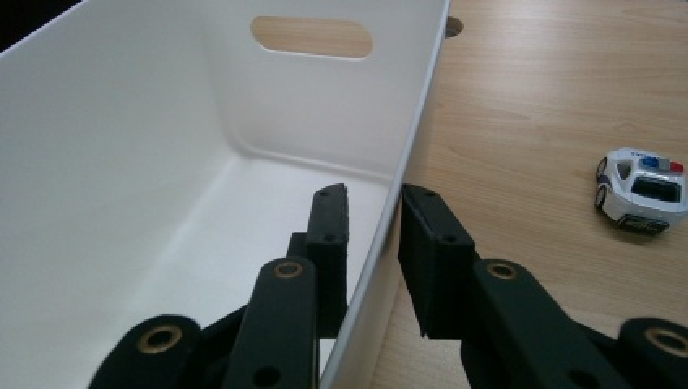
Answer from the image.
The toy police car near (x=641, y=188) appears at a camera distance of 21 cm.
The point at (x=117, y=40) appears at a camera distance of 20 cm.
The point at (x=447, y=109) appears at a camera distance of 31 cm.
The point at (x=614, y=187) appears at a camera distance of 22 cm.
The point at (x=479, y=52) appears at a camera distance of 36 cm.
